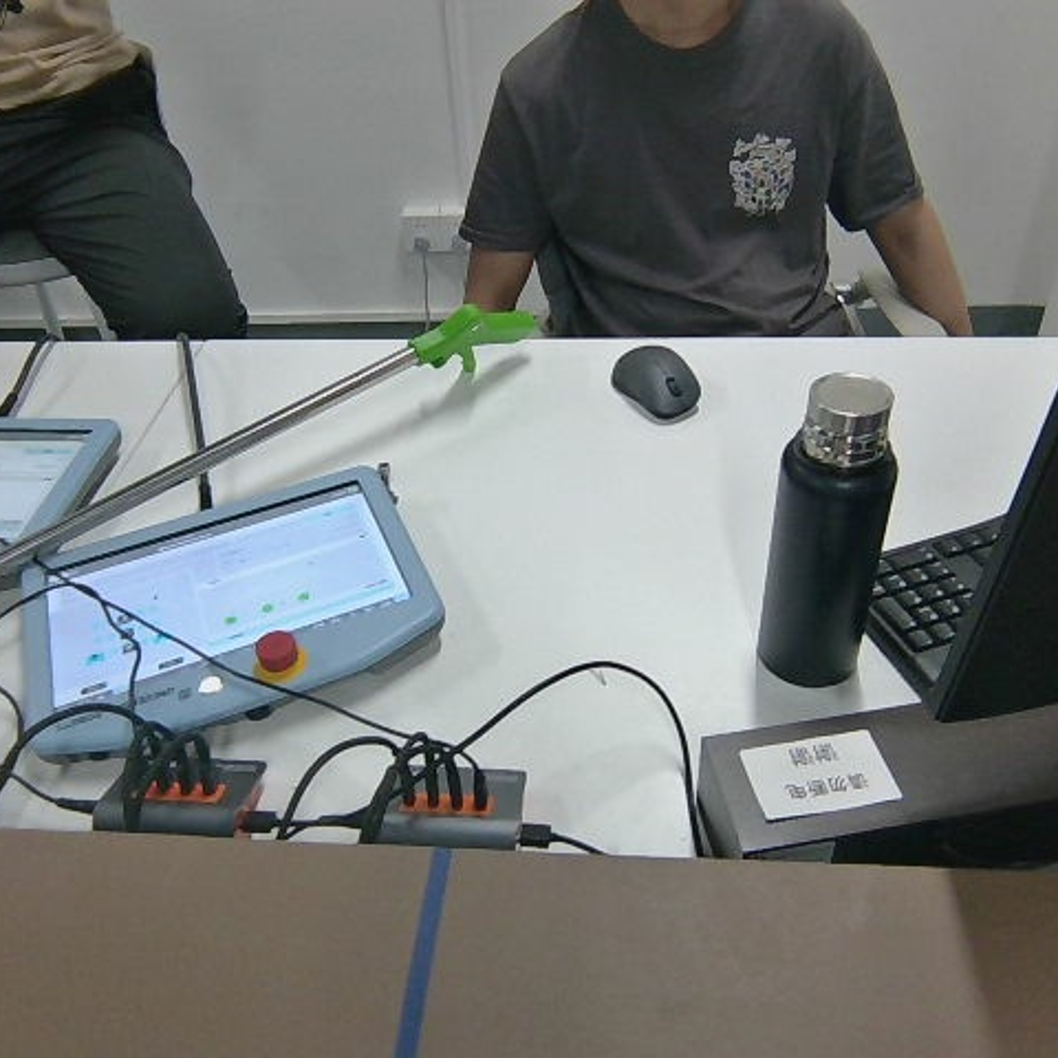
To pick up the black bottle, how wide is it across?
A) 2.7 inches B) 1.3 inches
A)
